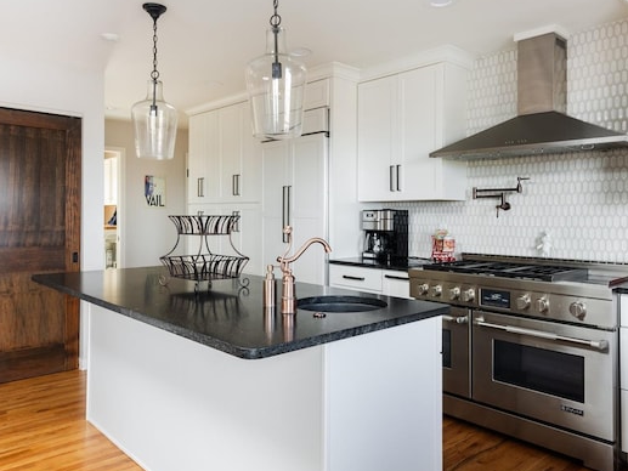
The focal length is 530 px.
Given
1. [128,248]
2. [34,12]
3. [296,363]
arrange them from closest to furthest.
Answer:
[296,363] → [34,12] → [128,248]

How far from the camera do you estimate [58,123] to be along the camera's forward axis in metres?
4.29

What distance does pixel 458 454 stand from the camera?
2.68 meters

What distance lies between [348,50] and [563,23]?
141 cm

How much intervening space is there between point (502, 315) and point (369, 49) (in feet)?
6.77

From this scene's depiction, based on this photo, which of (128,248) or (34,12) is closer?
(34,12)

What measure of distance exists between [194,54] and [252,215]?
5.31 ft

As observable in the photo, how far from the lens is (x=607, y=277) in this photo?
118 inches

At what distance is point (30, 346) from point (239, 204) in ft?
7.04

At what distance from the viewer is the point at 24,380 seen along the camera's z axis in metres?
4.11

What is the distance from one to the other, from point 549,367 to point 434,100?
200cm

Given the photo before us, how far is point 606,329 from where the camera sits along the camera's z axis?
2490 millimetres

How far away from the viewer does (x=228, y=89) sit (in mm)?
5019

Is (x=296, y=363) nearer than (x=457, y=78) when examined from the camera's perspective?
Yes

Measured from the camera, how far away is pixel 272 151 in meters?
4.74

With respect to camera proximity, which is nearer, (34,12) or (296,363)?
(296,363)

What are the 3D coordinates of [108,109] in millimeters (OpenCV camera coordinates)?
(-2307, -1415, 6097)

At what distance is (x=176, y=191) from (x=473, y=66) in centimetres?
487

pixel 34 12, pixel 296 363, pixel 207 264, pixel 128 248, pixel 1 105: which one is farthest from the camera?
pixel 128 248

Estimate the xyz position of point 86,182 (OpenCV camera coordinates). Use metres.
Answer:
(-1.84, -0.43, 4.40)

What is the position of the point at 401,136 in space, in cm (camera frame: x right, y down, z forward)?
(66, -75, 397)

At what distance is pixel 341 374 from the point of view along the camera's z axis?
5.37ft

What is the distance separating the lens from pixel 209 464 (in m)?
2.14
